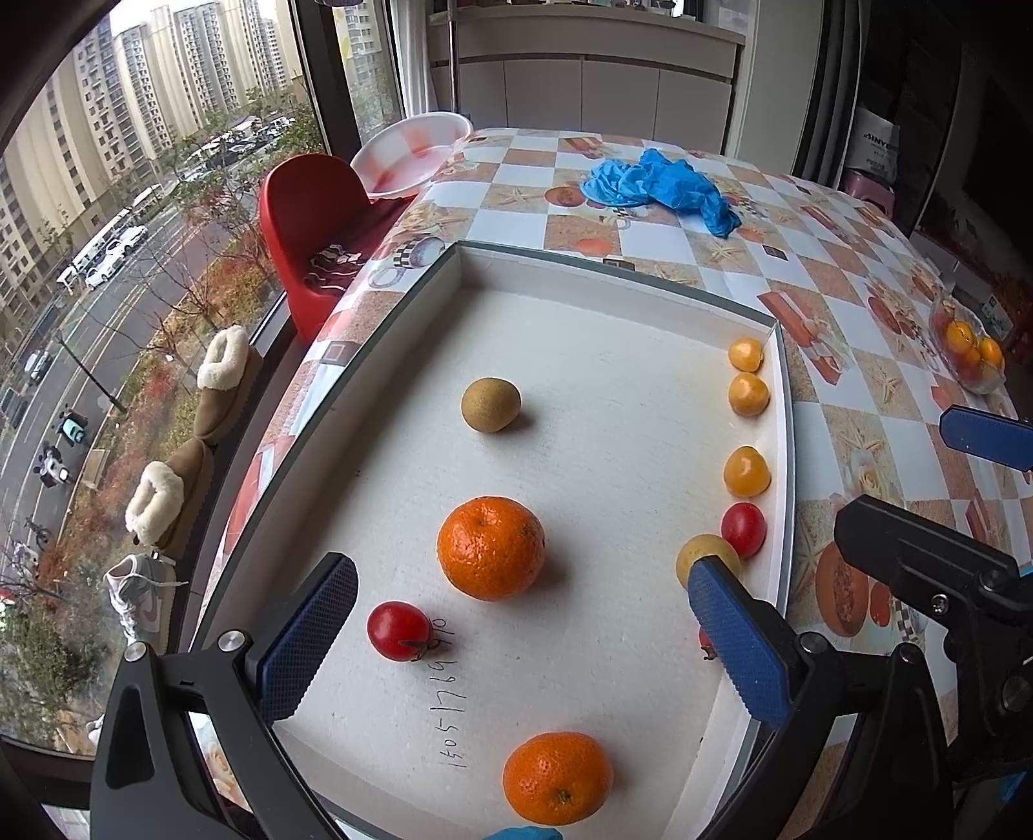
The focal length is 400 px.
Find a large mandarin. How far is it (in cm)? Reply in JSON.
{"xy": [491, 548], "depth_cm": 12.8}
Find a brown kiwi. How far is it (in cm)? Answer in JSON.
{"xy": [491, 404], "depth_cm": 17.8}
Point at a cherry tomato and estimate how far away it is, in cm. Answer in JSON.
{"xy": [399, 630], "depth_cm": 12.5}
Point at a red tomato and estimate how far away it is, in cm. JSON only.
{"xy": [744, 530], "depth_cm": 14.7}
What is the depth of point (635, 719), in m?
0.123
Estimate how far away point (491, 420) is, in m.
0.181
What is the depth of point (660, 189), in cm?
31.3
